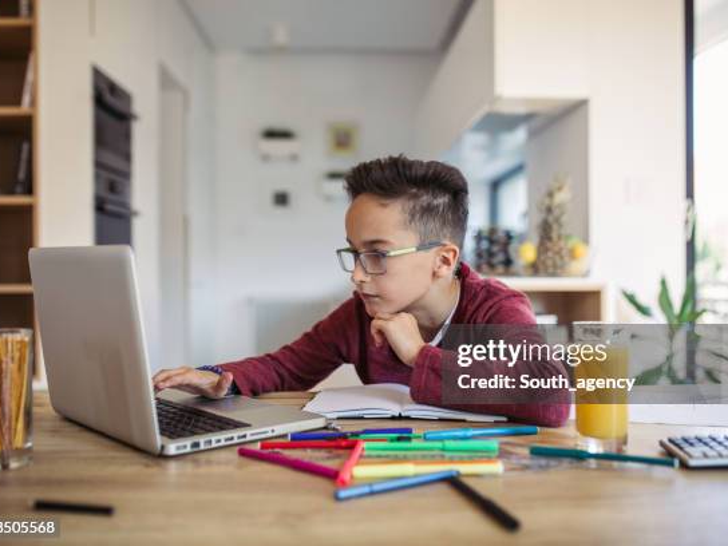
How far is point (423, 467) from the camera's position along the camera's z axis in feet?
2.40

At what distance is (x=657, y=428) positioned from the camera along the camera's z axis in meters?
0.95

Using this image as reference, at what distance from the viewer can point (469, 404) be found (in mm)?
1038

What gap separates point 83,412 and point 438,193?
743 millimetres

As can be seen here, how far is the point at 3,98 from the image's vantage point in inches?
120

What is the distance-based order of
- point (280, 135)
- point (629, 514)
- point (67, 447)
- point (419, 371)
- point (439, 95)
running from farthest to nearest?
point (280, 135) > point (439, 95) > point (419, 371) > point (67, 447) > point (629, 514)

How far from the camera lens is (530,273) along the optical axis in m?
2.95

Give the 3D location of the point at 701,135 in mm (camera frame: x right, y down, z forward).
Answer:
(1544, -627, 3114)

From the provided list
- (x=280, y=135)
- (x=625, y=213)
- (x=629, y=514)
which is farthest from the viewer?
(x=280, y=135)

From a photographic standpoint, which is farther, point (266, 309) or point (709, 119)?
point (266, 309)

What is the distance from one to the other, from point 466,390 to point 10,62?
289cm

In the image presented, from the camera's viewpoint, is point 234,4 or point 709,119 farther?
point 234,4

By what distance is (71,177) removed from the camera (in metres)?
2.87

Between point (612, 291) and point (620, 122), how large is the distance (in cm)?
75

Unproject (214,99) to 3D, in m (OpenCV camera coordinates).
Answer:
(-1.22, -1.41, 5.58)

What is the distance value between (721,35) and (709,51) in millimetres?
92

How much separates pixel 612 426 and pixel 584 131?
2.43 metres

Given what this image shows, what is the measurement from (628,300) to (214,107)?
3.95m

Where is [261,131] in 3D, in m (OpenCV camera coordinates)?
(-0.84, -1.16, 5.63)

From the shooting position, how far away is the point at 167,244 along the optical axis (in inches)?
189

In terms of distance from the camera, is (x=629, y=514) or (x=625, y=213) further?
(x=625, y=213)

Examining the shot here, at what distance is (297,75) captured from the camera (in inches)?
222

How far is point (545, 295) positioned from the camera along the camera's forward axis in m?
3.03
